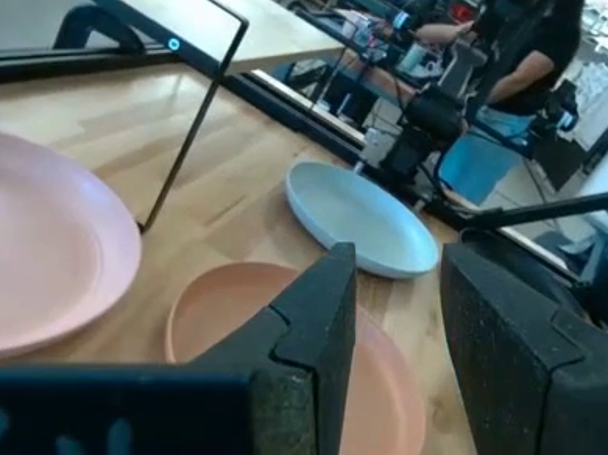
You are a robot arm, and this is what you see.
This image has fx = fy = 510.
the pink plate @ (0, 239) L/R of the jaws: left
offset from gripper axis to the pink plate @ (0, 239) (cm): left 23.5 / down 8.6
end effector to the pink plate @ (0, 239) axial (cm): 18.4
